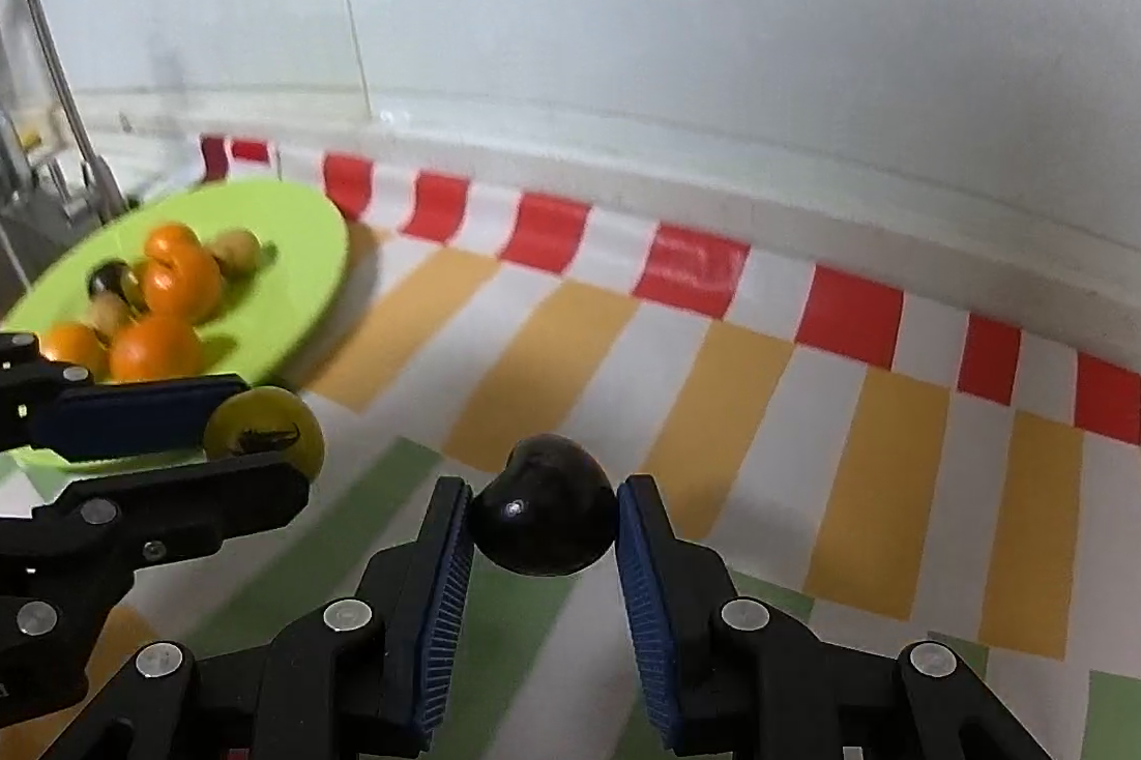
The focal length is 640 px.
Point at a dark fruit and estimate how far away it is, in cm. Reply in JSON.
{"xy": [548, 515], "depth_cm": 11.0}
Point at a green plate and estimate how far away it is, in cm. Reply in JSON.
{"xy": [272, 309], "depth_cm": 27.3}
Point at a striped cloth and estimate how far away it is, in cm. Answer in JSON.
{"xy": [905, 468], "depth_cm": 19.6}
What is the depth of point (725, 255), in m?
0.271
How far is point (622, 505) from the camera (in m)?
0.114
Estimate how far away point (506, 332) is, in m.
0.265
